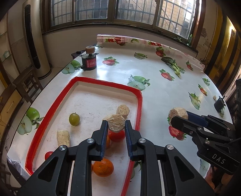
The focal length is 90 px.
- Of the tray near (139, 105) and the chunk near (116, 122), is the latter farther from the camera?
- no
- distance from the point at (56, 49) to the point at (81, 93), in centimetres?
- around 178.9 centimetres
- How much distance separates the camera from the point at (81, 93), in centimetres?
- around 25.8 centimetres
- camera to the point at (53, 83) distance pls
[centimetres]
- around 25.4 centimetres
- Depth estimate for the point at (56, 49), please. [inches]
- around 53.0 inches
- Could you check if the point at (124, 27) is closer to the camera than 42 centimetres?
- no
